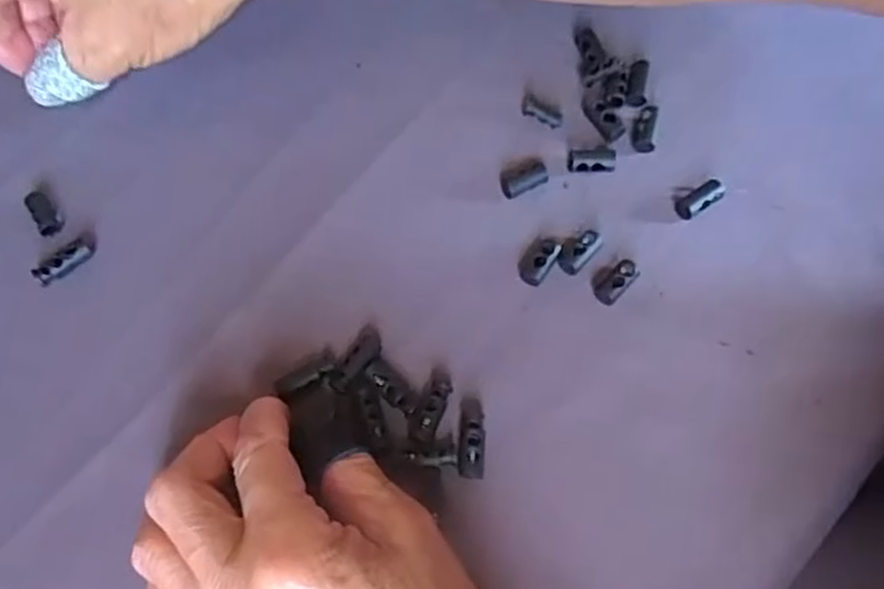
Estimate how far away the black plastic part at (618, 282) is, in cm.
29.7
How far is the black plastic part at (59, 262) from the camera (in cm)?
30.6
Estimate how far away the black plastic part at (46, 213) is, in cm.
31.4
